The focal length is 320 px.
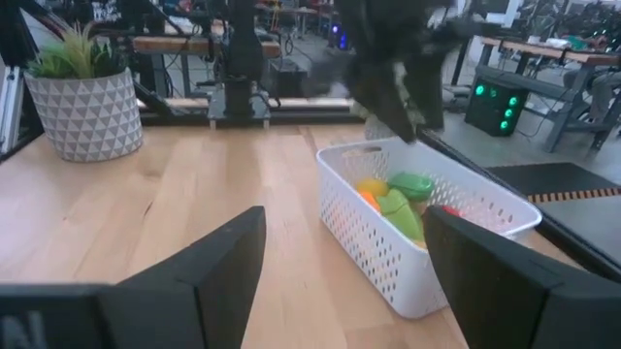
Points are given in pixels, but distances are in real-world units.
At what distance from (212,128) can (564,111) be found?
10.927 feet

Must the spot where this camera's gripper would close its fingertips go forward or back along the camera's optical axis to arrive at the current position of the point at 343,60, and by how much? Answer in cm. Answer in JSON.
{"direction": "forward", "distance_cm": 16.3}

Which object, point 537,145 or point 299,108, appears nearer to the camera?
point 299,108

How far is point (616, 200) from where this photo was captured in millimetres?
2208

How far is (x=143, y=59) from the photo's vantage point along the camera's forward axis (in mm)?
1733

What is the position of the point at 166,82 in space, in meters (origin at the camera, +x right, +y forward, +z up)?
(-0.840, 1.838, 0.526)

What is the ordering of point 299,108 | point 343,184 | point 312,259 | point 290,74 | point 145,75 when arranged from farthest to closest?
point 290,74, point 145,75, point 299,108, point 312,259, point 343,184

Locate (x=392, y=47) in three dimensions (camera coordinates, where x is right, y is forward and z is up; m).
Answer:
(0.078, 0.292, 0.116)

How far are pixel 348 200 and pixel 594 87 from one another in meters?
3.622

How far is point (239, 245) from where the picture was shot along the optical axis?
80 millimetres

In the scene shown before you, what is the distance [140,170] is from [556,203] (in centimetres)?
256.4

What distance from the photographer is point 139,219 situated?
37.1 centimetres

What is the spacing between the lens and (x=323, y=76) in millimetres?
270

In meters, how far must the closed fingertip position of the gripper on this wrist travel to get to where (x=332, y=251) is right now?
0.250

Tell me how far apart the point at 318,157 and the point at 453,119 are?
3.660 metres

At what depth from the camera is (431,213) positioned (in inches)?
4.01

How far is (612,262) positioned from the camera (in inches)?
13.29

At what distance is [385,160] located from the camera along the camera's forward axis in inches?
16.25

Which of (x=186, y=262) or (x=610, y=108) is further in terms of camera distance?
(x=610, y=108)

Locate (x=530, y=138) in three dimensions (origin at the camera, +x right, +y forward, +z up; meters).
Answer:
(2.254, 3.177, 0.349)

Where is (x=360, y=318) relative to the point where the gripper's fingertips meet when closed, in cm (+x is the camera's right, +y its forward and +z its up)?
(3.5, 16.7, -11.1)

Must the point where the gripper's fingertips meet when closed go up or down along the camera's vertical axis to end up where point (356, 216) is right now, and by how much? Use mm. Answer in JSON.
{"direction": "down", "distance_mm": 25}

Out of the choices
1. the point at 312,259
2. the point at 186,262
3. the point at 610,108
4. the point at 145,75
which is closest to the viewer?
the point at 186,262

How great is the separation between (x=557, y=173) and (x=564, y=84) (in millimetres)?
989

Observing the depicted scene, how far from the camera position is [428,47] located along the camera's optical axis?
0.304 m

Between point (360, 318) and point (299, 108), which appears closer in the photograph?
point (360, 318)

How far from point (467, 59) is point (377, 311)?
454.0cm
